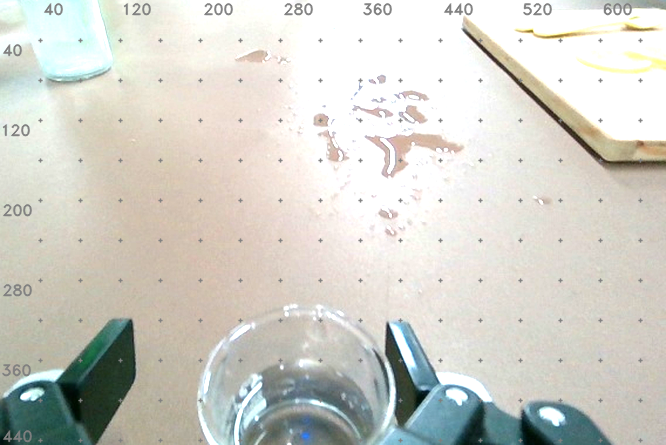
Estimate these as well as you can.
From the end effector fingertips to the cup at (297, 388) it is 0.9 in.
